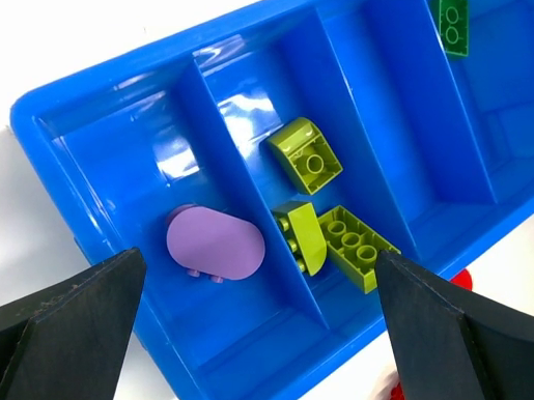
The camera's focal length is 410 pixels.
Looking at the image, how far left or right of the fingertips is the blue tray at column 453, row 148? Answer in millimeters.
right: 145 mm
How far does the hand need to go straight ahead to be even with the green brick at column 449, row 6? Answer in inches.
9.9 in
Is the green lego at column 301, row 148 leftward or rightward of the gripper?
right
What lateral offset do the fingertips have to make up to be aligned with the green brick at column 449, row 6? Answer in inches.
right: 5.9 in
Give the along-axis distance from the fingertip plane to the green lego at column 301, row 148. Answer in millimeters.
128 mm
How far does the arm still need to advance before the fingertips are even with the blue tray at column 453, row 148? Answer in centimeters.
15.4 cm
